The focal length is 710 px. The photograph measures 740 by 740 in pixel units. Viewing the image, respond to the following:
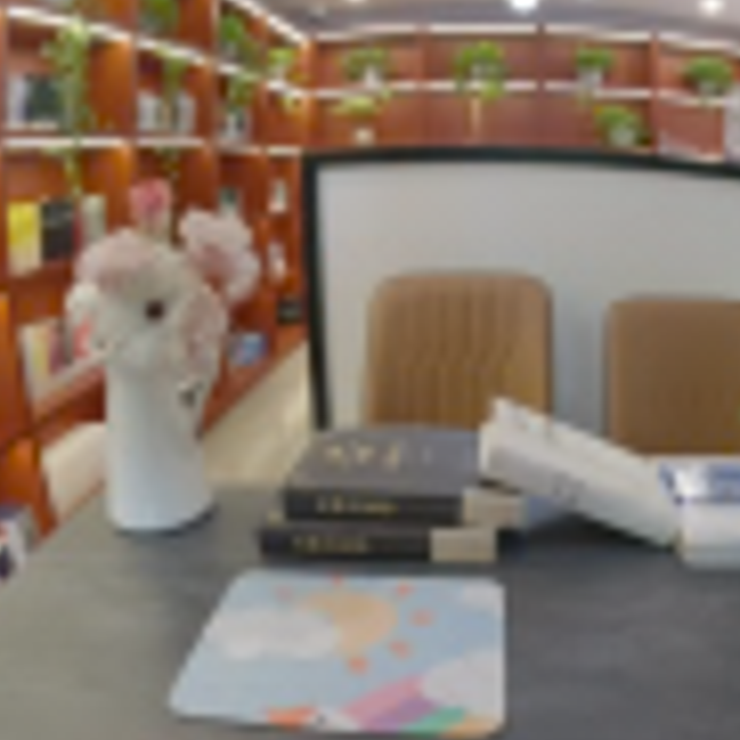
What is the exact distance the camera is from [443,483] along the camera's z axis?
0.686 meters

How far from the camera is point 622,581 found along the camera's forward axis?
0.605 meters

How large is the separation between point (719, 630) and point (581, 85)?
459.0cm

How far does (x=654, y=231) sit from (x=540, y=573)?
1.183 meters

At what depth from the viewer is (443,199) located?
64.80 inches

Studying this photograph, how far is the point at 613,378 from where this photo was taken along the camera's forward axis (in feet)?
4.068

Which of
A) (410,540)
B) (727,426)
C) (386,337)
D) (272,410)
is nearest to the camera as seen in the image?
(410,540)

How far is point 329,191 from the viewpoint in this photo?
1.690m

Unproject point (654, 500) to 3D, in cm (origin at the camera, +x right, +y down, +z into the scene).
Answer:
(28.4, 12.5, 66.4)

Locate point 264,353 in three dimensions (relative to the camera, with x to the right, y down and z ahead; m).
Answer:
(-0.672, -0.117, 4.496)

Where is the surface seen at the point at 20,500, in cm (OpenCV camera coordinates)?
(-114.1, 36.7, 207.5)

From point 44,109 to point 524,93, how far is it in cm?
331.3

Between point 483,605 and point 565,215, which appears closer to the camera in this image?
point 483,605

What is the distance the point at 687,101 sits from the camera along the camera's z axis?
4265mm

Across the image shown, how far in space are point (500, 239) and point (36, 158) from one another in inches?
66.93

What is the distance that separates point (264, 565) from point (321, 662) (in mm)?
170

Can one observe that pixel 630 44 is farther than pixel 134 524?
Yes

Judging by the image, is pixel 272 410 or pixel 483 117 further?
pixel 483 117

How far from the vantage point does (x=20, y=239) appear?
6.809 ft

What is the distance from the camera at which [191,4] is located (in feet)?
10.277

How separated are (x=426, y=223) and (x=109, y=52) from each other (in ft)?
5.457

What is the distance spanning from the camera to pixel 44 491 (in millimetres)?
2069

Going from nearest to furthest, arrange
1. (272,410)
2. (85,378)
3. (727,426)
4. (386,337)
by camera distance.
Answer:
(727,426) < (386,337) < (85,378) < (272,410)
